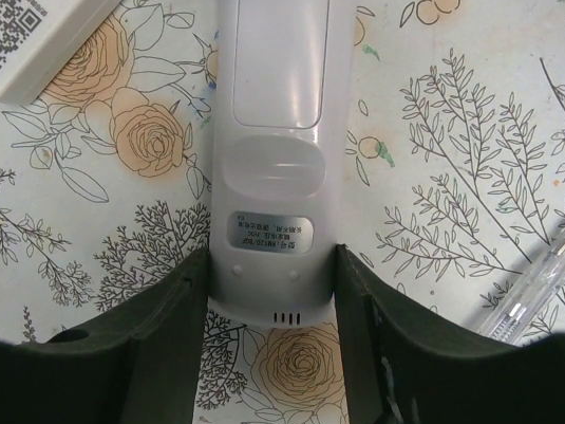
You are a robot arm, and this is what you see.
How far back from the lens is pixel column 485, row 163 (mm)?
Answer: 154 mm
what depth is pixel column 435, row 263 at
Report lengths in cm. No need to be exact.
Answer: 16 cm
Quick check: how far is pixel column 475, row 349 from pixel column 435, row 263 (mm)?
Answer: 99 mm
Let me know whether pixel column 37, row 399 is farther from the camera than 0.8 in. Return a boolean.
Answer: True
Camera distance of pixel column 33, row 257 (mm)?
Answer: 159 mm
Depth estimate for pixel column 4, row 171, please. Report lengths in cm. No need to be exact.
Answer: 15 cm
